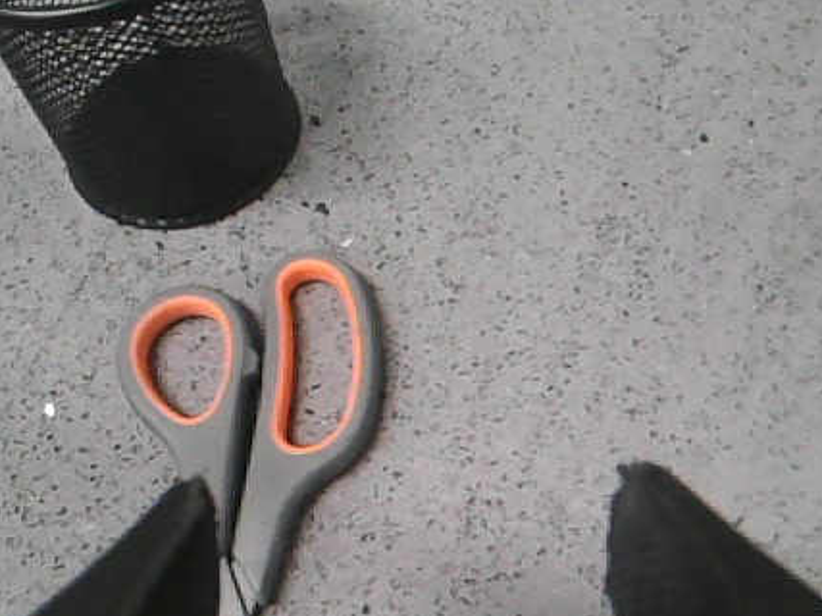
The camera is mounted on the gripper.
Input: Robot self-check: advance 10 cm in gripper direction; still short of the scissors at <262, 478>? Yes or no?
Output: Yes
Input: lateral offset of the scissors at <262, 478> from the gripper fingers? Round it.
Output: Left: 4 cm
